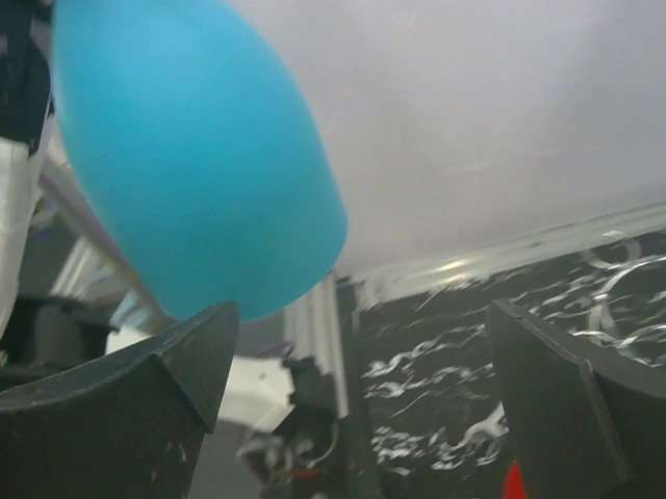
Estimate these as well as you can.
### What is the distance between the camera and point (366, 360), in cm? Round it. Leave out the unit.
67

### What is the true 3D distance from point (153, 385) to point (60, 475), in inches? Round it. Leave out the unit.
1

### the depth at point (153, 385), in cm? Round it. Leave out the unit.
9

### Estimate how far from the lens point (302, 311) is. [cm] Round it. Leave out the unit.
78

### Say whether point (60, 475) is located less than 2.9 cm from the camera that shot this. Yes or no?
No

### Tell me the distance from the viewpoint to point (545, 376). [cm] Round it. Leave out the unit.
10

